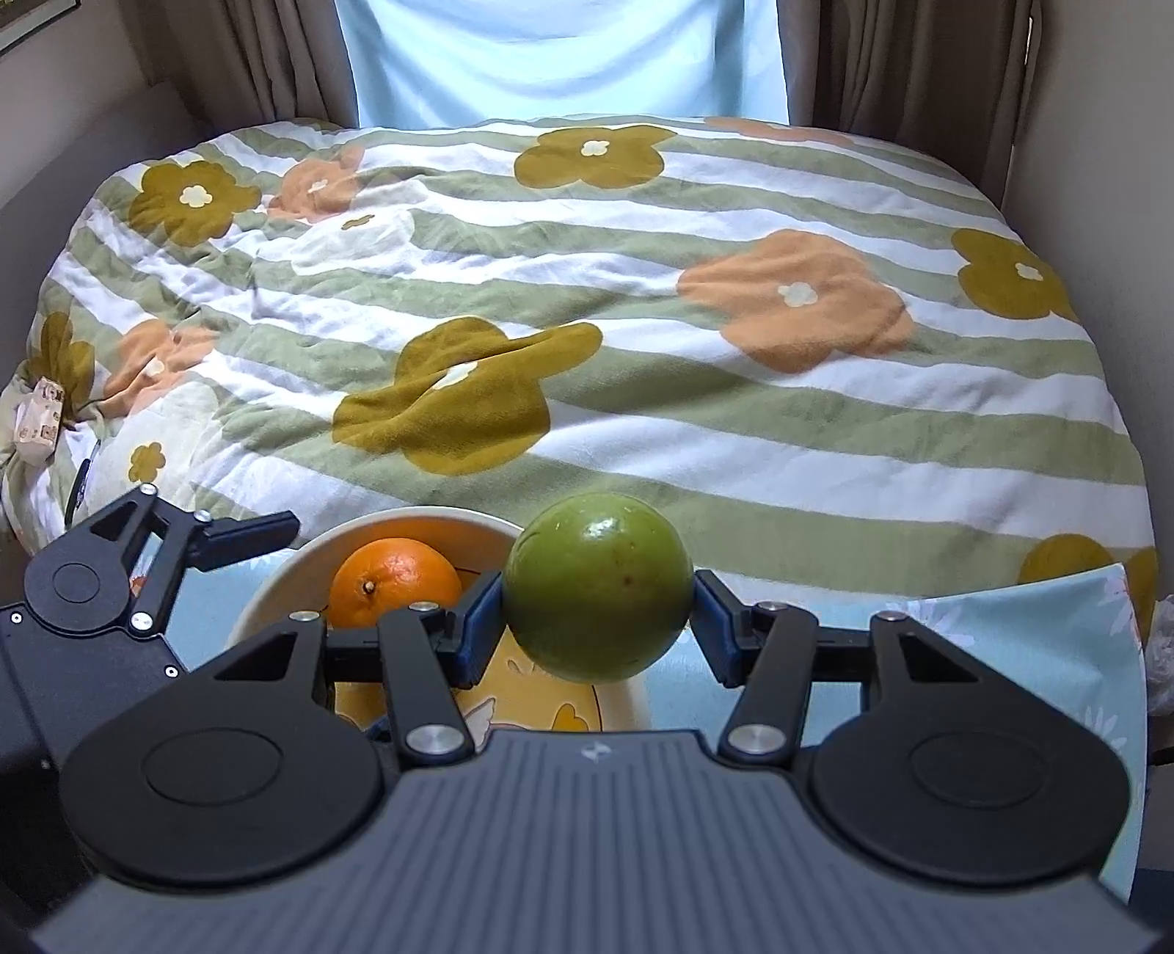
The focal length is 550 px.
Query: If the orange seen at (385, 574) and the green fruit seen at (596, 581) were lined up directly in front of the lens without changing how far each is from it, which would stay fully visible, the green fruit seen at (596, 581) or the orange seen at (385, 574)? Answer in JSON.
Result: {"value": "the green fruit"}
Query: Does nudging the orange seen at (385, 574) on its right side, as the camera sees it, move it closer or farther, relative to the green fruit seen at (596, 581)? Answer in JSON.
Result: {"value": "farther"}
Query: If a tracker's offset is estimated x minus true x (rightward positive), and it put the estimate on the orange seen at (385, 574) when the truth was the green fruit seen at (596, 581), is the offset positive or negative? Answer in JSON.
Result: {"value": "negative"}
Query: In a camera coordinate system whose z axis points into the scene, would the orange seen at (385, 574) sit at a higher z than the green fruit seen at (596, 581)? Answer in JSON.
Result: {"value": "yes"}
